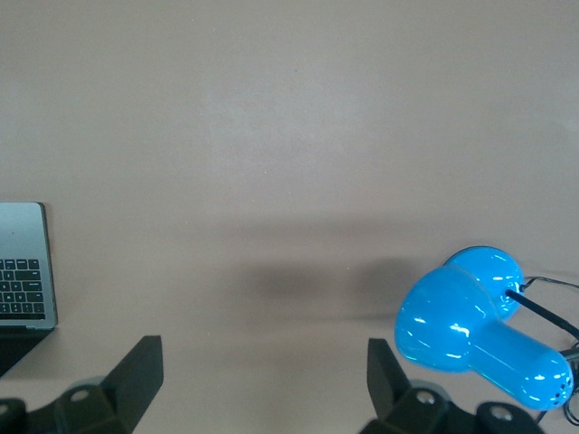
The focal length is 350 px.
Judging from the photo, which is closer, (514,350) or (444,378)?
(514,350)

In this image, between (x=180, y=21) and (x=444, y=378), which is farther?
(x=444, y=378)

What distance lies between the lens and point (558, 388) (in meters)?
0.278

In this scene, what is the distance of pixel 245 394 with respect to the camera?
1.971 ft

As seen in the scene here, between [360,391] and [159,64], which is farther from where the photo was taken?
[360,391]

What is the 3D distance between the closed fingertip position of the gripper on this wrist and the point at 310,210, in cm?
39.7

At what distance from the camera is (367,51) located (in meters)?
0.516

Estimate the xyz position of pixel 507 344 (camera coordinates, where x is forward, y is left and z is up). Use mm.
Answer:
(299, -185, -109)

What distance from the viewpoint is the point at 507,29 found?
0.510m

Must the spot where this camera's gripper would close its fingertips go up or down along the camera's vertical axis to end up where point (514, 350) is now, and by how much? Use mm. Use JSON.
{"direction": "down", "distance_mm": 52}

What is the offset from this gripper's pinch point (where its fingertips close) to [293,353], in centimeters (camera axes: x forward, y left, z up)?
(42.5, -1.4, -16.7)

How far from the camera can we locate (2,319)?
575 millimetres

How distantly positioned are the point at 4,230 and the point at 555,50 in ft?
2.915

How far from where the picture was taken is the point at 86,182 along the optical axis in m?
0.549

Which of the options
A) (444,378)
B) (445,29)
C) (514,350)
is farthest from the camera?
(444,378)

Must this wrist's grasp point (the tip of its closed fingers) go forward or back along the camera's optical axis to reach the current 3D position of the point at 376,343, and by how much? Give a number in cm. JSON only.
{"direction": "back", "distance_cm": 2.0}

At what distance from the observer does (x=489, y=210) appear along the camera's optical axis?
1.805 feet

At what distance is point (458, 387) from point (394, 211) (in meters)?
0.329

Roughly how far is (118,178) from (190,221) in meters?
0.130

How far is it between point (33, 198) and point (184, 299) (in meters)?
0.289

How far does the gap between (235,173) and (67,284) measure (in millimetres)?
337

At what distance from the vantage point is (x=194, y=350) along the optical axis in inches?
23.20

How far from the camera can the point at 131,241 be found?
0.562m

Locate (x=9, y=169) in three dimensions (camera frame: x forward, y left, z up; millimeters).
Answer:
(547, 445, 77)

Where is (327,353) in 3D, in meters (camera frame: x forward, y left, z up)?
(0.588, -0.061, -0.229)

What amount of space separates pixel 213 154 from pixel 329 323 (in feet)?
1.089

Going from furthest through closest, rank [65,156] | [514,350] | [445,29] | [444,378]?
1. [444,378]
2. [65,156]
3. [445,29]
4. [514,350]
